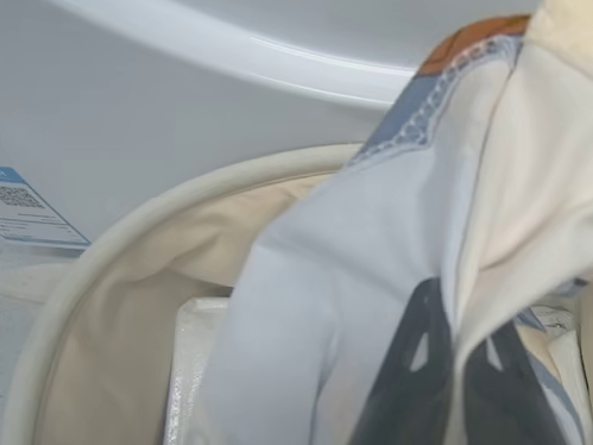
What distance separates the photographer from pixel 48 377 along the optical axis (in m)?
0.28

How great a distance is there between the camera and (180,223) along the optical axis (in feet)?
1.02

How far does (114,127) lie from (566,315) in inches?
11.02

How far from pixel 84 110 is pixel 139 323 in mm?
109

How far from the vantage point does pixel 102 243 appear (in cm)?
29.0

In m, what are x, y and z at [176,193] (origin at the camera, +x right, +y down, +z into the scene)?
(-0.053, -0.013, 0.298)

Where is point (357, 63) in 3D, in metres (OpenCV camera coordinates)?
(0.027, -0.073, 0.273)

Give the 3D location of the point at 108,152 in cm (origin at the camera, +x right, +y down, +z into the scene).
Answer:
(-9.8, -3.8, 36.1)

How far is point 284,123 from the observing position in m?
0.30

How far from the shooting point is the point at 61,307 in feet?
0.92

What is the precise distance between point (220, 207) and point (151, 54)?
0.253 ft

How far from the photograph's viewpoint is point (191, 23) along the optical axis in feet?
0.89

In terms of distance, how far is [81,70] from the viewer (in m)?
0.30

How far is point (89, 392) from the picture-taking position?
29.5cm

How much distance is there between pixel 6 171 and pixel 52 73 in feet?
0.41

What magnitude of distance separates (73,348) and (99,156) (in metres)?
0.12

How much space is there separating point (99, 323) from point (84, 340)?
0.034 feet

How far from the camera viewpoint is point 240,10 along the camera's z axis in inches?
10.43
